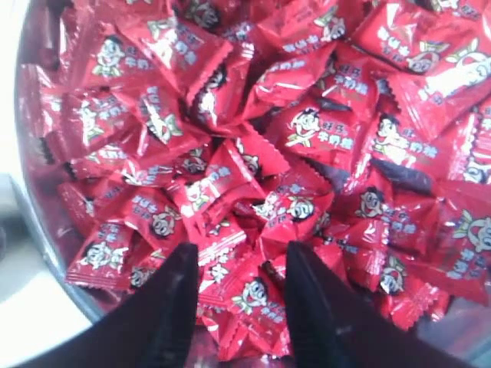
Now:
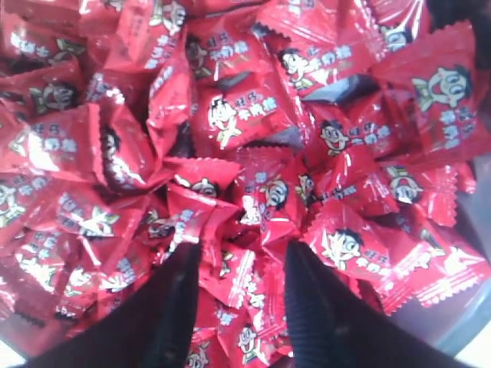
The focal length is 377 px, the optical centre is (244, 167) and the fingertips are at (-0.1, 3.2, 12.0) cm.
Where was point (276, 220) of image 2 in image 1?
[284, 227]
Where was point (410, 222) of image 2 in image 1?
[374, 306]
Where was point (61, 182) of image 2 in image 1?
[159, 77]
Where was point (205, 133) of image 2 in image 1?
[283, 126]
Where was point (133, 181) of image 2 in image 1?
[209, 118]
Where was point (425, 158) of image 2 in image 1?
[425, 270]
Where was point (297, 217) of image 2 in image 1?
[303, 237]
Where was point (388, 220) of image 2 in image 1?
[359, 292]
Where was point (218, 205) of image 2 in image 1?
[251, 183]
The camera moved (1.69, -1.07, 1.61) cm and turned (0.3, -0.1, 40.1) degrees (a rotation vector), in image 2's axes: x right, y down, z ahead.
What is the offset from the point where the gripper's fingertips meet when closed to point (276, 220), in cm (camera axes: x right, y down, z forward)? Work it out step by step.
Same point in image 1: (284, 227)
Lens distortion: small
Without the rotation = (284, 227) rotated by (-0.3, 0.1, -40.1) degrees = (315, 189)
Parallax in x = 315 − 276 = 39 px
Pixels from centre = 315 − 244 = 71 px
Depth = (focal length × move right − pixels from centre × move ahead) / parallax = (377 × 1.69 − 71 × 1.61) / 39 = (637.13 − 114.31) / 39 = 522.82 / 39 = 13.4 cm
Right of the camera = (x − centre x) × depth / focal length = (276 − 244) × 13.4 / 377 = 1.1 cm
Down from the camera = (y − centre y) × depth / focal length = (220 − 167) × 13.4 / 377 = 1.9 cm
From the fingertips = (right, down, depth) − fingertips = (1.1, 1.9, 13.4) − (-0.1, 3.2, 12.0) = (1.2, -1.3, 1.4) cm
Between the fingers? no
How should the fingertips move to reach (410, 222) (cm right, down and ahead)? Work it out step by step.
Same point in image 1: (374, 306)
Lens distortion: small
Without the rotation = (374, 306) rotated by (-0.3, 0.1, -40.1) degrees = (435, 191)
Parallax in y = 191 − 222 = -31 px
Pixels from centre = 191 − 167 = 24 px
Depth = (focal length × move down − pixels from centre × move ahead) / parallax = (377 × (-1.07) − 24 × 1.61) / (-31) = (-403.39 − 38.64) / (-31) = -442.03 / (-31) = 14.3 cm
Right of the camera = (x − centre x) × depth / focal length = (410 − 244) × 14.3 / 377 = 6.3 cm
Down from the camera = (y − centre y) × depth / focal length = (222 − 167) × 14.3 / 377 = 2.1 cm
From the fingertips = (right, down, depth) − fingertips = (6.3, 2.1, 14.3) − (-0.1, 3.2, 12.0) = (6.4, -1.1, 2.3) cm
Between the fingers? no
